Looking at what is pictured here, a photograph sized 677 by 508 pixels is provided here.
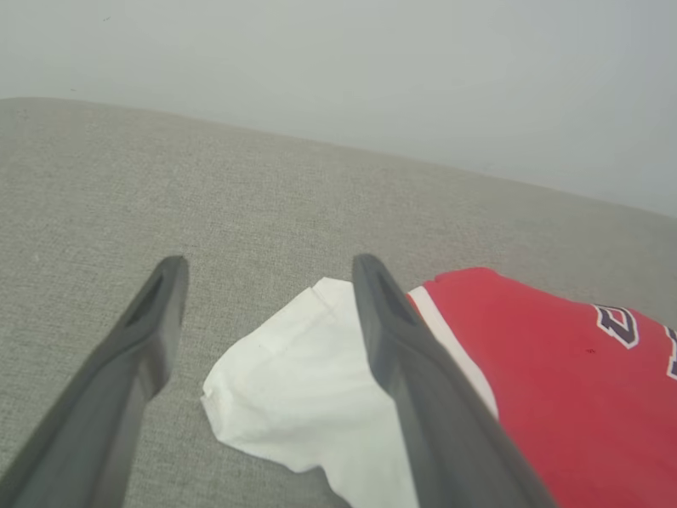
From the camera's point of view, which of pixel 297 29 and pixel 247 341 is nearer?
pixel 247 341

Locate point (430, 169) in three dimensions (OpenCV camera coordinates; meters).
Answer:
(0.096, -0.090, 0.455)

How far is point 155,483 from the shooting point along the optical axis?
171mm

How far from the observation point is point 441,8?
0.517 m

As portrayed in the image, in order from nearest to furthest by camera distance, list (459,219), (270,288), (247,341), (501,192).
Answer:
(247,341)
(270,288)
(459,219)
(501,192)

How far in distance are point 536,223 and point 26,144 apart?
46.1cm

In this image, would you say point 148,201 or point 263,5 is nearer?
point 148,201

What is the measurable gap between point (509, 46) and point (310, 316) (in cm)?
49.8

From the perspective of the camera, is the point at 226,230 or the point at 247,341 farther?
the point at 226,230

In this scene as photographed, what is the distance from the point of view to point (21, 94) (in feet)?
1.842

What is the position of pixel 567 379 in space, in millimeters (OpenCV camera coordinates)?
(112, 62, 221)

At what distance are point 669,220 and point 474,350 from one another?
1.360 feet

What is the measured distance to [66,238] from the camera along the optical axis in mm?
250

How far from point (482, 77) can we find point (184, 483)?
0.582 m

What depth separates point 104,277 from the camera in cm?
23.4

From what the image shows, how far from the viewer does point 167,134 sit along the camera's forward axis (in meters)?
0.390

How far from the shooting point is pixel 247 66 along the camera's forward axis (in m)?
0.552

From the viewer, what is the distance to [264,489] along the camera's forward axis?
181 millimetres

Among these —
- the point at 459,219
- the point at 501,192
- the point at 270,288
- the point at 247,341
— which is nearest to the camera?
the point at 247,341

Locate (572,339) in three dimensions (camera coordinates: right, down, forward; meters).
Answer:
(0.123, 0.045, 0.236)

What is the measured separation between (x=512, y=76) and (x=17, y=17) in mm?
677

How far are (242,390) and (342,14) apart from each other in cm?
49.0

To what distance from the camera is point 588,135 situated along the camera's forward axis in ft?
2.066
